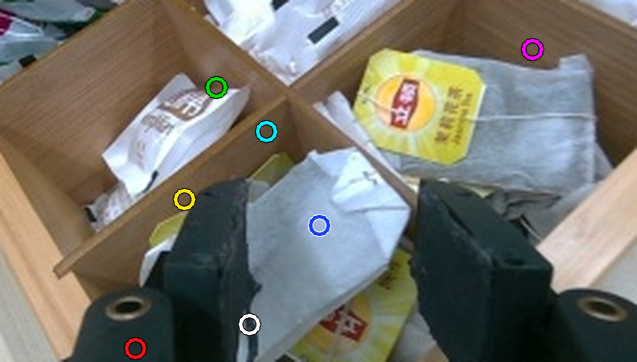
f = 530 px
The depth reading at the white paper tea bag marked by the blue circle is 0.109 m.
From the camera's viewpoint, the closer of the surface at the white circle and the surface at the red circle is the surface at the red circle.
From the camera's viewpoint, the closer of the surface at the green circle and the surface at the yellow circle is the surface at the yellow circle.
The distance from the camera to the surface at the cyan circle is 0.136 m.
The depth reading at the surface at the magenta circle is 0.154 m.
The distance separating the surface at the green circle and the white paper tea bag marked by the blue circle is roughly 0.077 m.
